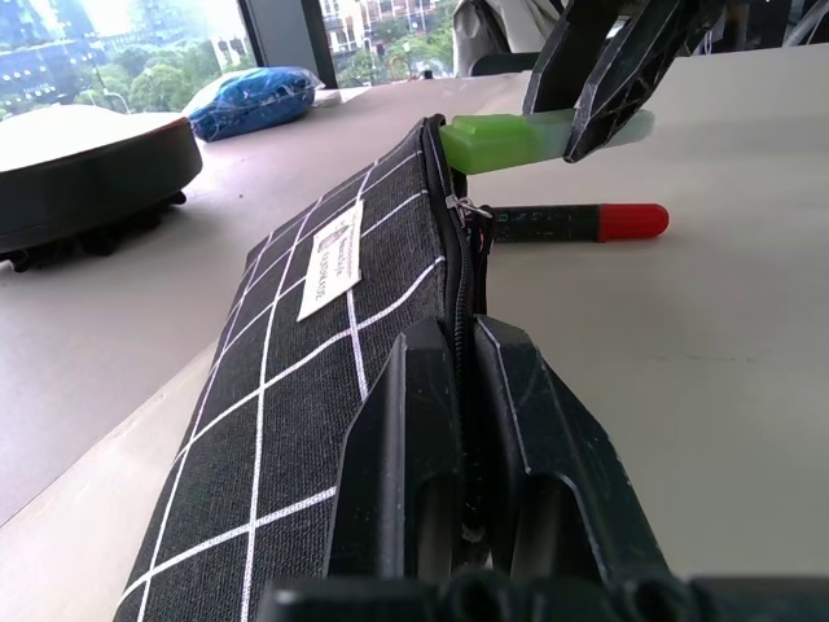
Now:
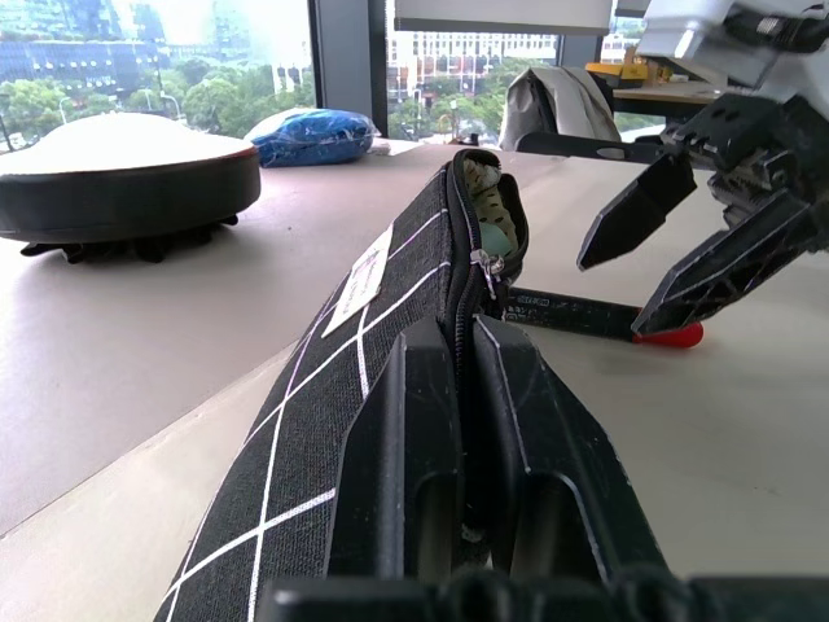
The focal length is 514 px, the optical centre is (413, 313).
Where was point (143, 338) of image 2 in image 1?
[101, 332]
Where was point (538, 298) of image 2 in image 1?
[496, 214]
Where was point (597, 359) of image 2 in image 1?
[565, 264]
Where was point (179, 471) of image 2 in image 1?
[148, 452]
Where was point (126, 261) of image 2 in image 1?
[78, 260]
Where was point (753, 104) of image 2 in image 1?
out of view
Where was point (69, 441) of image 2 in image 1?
[35, 445]
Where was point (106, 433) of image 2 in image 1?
[72, 430]
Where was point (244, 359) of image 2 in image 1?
[205, 332]
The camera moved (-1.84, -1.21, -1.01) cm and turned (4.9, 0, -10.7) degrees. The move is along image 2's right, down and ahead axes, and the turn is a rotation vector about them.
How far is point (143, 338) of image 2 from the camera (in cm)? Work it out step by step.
Match in image 1: (101, 332)
Lens distortion: small
With the camera's turn undone = (101, 332) rotated by (-4.9, 0, 10.7) degrees = (98, 317)
Disparity in x = 98 - 143 = -45 px
Pixels from centre = 98 - 413 = -315 px
Depth = (focal length * move right - pixels from centre * move ahead) / disparity = (514 * (-1.84) - (-315) * (-1.01)) / (-45) = (-945.76 - 318.15) / (-45) = -1263.91 / (-45) = 28.1 cm
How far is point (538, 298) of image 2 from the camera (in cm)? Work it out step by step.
Match in image 1: (496, 214)
Lens distortion: small
With the camera's turn undone = (496, 214) rotated by (-4.9, 0, 10.7) degrees = (508, 276)
Disparity in x = 508 - 538 = -30 px
Pixels from centre = 508 - 413 = 95 px
Depth = (focal length * move right - pixels from centre * move ahead) / disparity = (514 * (-1.84) - 95 * (-1.01)) / (-30) = (-945.76 - (-95.95)) / (-30) = -849.81 / (-30) = 28.3 cm
